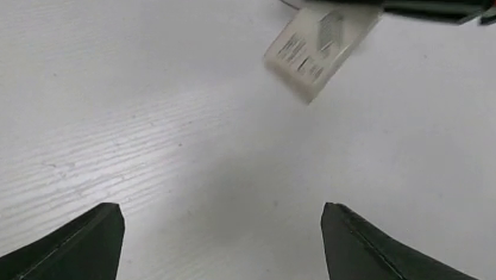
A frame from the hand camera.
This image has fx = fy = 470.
> Please work out how wide the small white eraser block at 324,32 is.
A) 4.4 cm
B) 0.9 cm
C) 0.4 cm
D) 2.0 cm
A) 4.4 cm
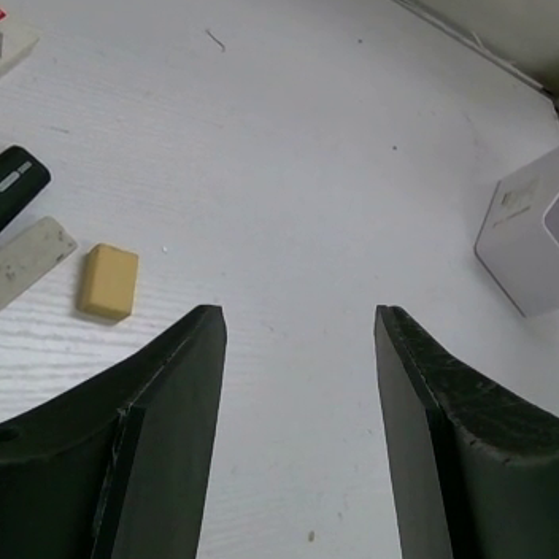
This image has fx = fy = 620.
> Please work out how wide the tan eraser block at 111,267 is.
A) 1.2 cm
B) 2.5 cm
B) 2.5 cm
